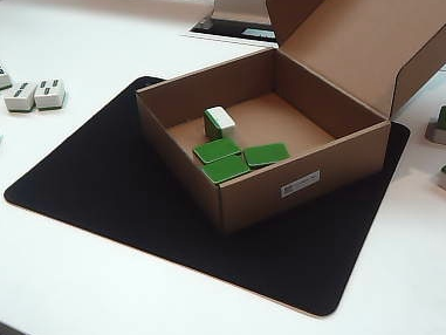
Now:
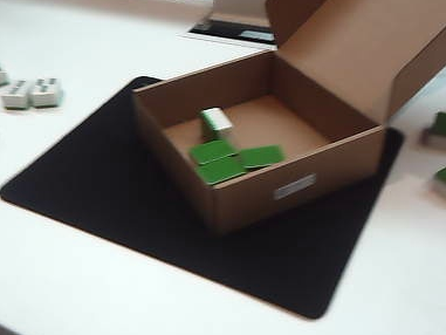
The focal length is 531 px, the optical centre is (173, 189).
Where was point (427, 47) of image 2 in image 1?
[431, 42]
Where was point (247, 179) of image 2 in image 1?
[252, 177]
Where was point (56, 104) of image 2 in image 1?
[60, 106]
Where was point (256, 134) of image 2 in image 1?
[261, 132]
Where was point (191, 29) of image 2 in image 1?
[192, 29]
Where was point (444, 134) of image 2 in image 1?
out of view
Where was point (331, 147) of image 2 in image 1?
[336, 143]
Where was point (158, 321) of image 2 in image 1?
[167, 321]
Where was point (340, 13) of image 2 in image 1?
[342, 9]
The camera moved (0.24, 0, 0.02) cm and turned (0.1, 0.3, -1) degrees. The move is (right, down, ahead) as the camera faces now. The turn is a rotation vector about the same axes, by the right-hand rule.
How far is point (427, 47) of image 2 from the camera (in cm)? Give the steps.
Match in image 1: (431, 42)
Lens distortion: small
With the camera's turn undone = (431, 42) rotated by (-0.1, -0.3, 1) degrees = (430, 48)
Disparity in x = 430 - 427 = 3 px, too small to triangulate
Estimated depth: about 46.1 cm
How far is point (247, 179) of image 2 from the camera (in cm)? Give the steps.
Match in image 1: (252, 177)
Lens distortion: small
With the camera's turn undone = (252, 177) rotated by (-0.1, -0.3, 1) degrees = (249, 179)
Disparity in x = 249 - 247 = 2 px, too small to triangulate
Estimated depth: about 46.6 cm
